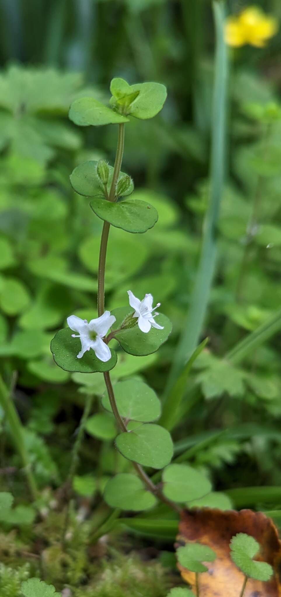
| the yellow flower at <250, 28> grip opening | 1.8 cm |
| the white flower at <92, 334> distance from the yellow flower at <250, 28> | 24.9 cm |
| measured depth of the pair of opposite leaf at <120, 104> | 15.7 cm |
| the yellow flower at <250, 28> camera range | 36.4 cm |
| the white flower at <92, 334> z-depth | 15.8 cm |
